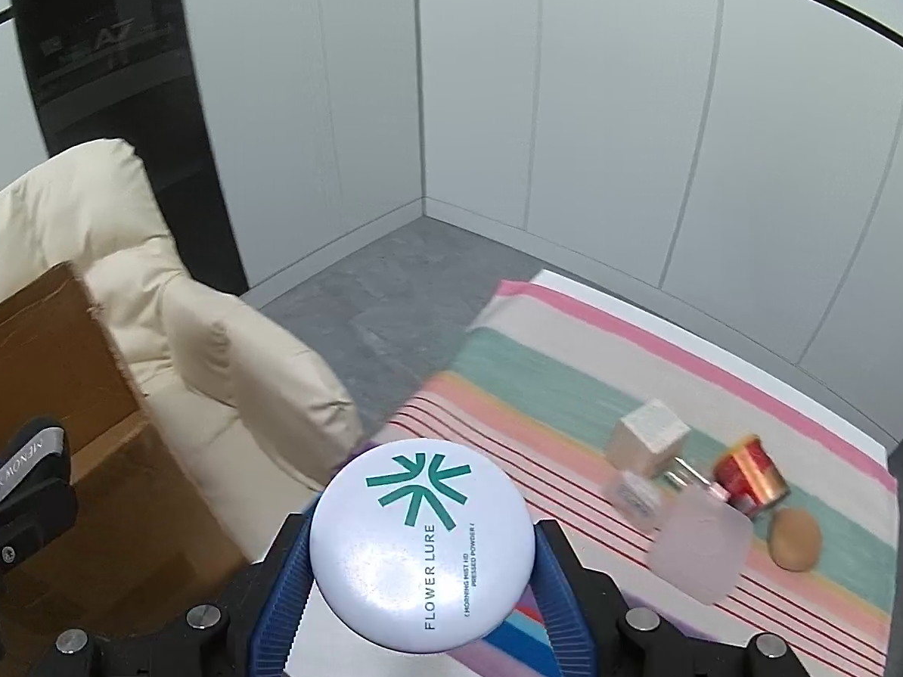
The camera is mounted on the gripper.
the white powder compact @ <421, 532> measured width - 5.5 centimetres.
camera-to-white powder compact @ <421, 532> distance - 10.9 centimetres.
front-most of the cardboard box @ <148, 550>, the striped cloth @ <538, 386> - The cardboard box.
